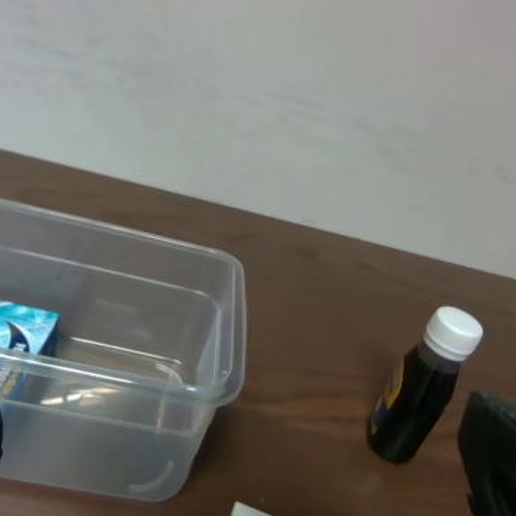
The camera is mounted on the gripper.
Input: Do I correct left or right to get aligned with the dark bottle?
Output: right
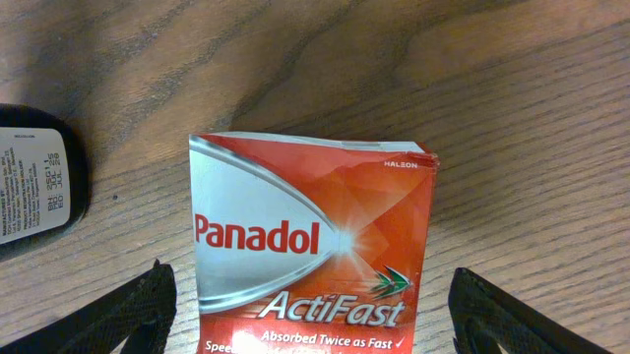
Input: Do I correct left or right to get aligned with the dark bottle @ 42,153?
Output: left
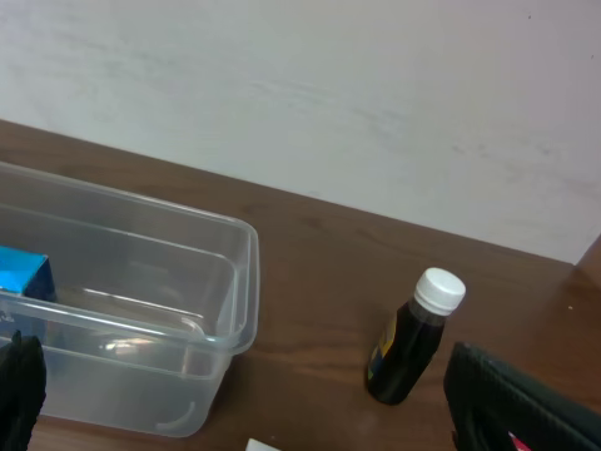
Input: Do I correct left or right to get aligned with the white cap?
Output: right
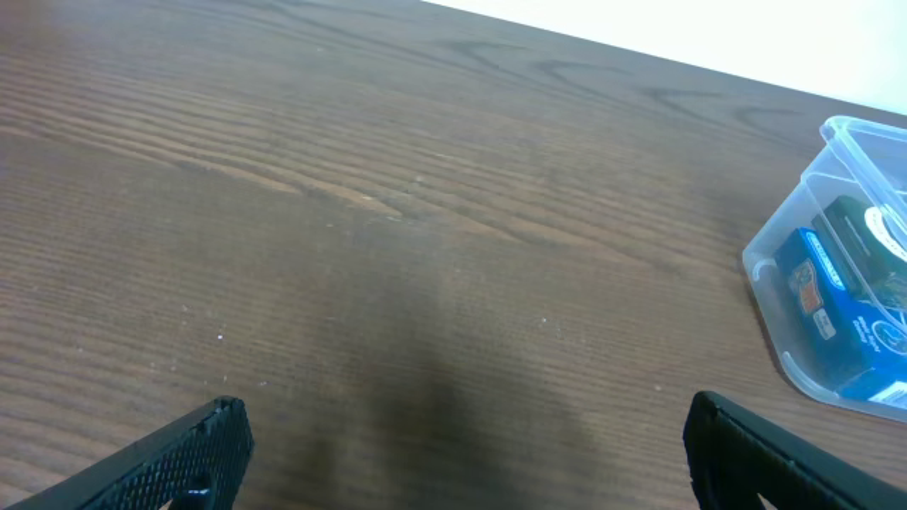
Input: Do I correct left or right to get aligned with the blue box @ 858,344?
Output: right
